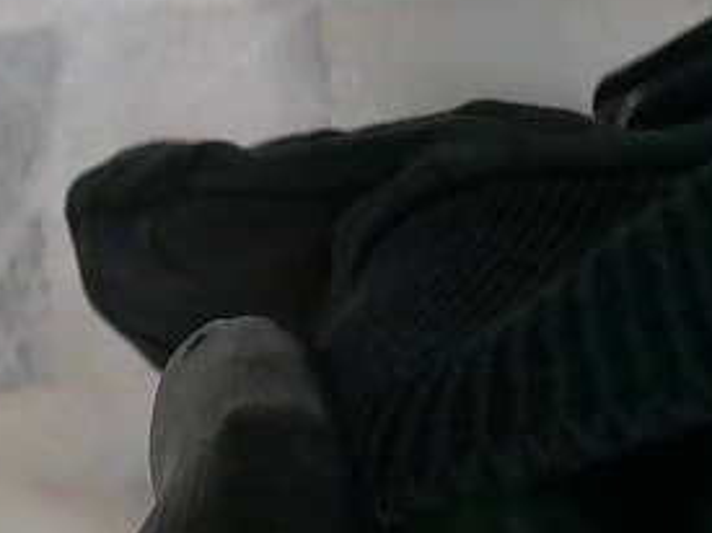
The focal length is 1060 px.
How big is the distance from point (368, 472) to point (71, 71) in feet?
2.170

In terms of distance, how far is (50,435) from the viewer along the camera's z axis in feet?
2.174

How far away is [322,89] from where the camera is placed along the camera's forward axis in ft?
2.332

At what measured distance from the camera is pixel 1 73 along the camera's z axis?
2.230 ft

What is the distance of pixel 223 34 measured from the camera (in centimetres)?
70.5

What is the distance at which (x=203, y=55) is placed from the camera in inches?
27.60

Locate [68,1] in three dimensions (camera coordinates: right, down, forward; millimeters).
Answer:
(-193, -177, 693)

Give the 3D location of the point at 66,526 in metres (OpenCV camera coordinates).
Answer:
(-0.187, 0.169, 0.661)

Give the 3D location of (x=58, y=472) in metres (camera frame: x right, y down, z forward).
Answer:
(-0.192, 0.134, 0.662)

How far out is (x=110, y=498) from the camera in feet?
2.187

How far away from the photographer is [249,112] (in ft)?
2.301

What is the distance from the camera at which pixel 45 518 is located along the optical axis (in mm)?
659

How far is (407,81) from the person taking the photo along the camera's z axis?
721mm
